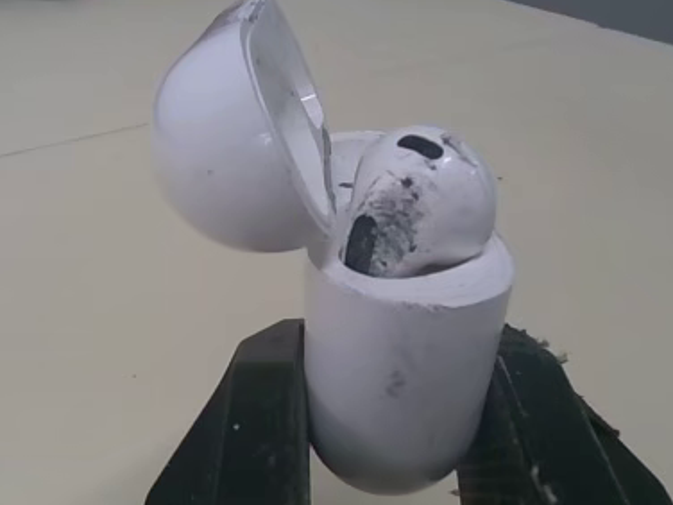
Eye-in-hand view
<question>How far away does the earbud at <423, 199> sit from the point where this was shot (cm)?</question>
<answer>It's 6.6 cm away.</answer>
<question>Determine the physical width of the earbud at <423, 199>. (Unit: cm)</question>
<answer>About 1.4 cm, judging by the image.</answer>
